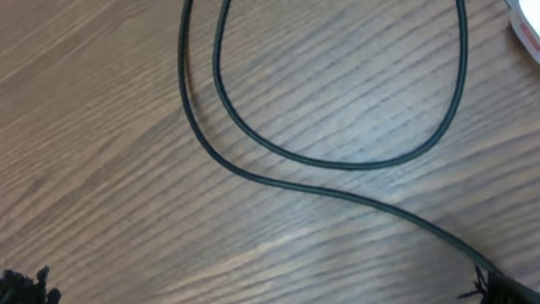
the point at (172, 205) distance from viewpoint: 0.33 metres
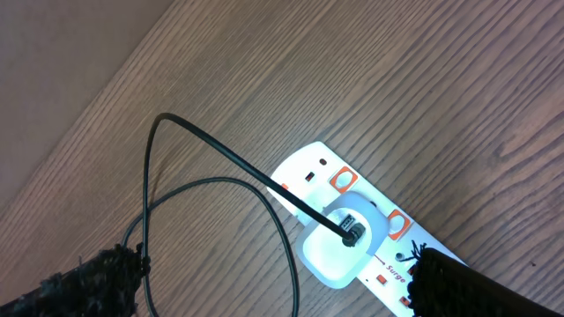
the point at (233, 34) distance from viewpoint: 0.32 metres
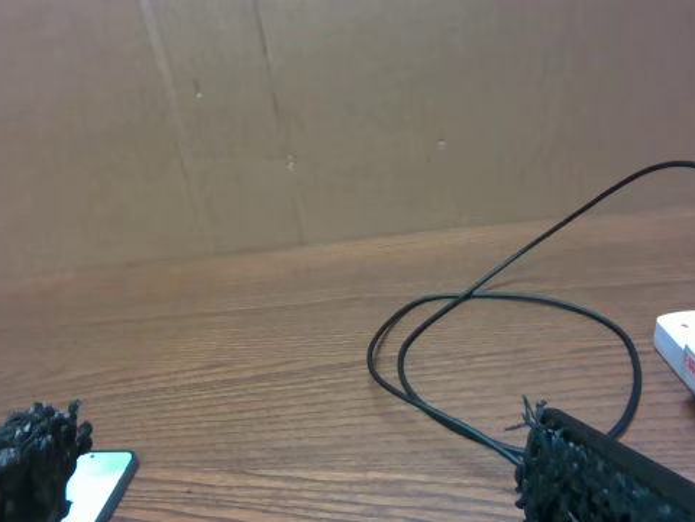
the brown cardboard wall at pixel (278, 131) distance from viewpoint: 0.60 metres
